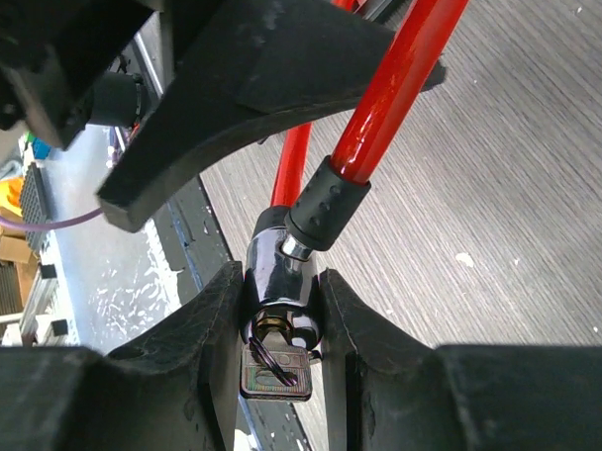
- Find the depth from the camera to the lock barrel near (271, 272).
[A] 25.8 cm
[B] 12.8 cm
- [B] 12.8 cm
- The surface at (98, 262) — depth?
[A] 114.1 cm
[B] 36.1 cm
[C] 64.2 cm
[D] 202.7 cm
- [C] 64.2 cm
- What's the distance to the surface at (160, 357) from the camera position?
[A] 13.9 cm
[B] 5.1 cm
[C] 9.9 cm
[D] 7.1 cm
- [D] 7.1 cm
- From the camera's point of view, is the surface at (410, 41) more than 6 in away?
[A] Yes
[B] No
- [B] No
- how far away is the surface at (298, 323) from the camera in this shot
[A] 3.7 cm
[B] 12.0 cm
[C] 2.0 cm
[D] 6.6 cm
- [B] 12.0 cm
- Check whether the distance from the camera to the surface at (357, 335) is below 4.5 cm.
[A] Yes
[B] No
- [B] No
